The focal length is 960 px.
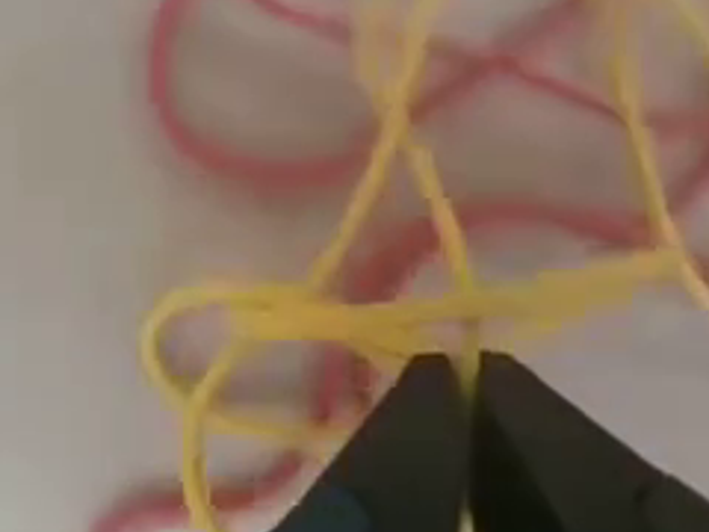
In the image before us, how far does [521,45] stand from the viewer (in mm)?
120

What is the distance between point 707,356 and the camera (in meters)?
0.140

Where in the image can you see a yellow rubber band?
(420, 317)

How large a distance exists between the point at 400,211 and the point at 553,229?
0.070ft

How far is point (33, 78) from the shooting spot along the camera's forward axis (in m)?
0.112

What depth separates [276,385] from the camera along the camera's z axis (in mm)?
131

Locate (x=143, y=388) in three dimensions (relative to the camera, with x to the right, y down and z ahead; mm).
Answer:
(-28, 16, 128)

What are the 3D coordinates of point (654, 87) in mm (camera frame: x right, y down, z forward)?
(39, -23, 124)

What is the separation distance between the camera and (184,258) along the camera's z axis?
0.402 ft

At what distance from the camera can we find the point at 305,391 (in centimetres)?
13.2

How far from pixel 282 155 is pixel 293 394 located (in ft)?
0.110

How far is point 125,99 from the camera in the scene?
11.5 centimetres

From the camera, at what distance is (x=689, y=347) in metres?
0.139

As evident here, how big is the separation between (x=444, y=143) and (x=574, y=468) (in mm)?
56
